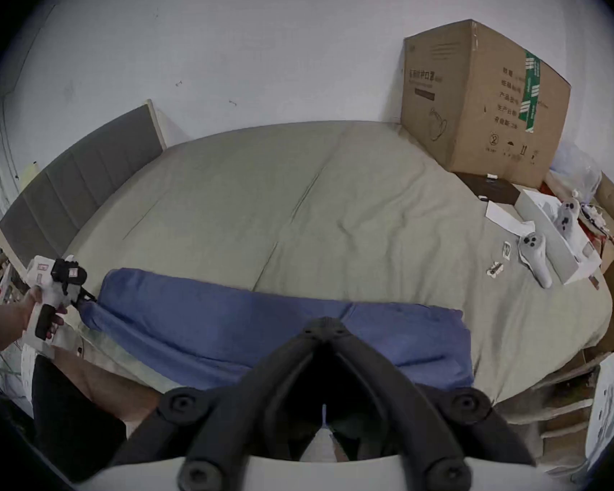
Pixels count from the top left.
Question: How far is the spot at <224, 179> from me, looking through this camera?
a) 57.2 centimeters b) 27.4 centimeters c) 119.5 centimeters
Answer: a)

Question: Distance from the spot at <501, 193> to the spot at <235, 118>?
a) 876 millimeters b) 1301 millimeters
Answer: b)

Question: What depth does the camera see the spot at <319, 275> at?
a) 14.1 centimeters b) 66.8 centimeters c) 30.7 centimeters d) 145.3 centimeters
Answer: c)

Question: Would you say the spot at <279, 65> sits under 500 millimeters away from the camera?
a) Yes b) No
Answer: b)

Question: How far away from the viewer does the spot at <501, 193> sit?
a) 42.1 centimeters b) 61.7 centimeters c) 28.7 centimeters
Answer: a)

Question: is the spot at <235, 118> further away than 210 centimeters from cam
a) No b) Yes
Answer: a)

